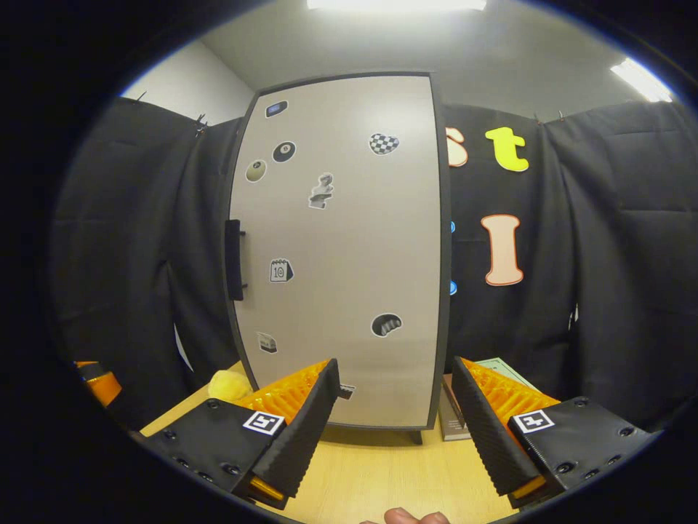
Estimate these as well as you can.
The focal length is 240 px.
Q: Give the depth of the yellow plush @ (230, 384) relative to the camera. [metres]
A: 0.581 metres
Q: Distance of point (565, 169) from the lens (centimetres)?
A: 54.2 centimetres
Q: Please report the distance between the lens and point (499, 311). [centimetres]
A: 85.6 centimetres
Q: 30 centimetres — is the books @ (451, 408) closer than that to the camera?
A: no
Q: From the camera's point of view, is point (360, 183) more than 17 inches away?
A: no
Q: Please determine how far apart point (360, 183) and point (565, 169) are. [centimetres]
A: 88.5 centimetres
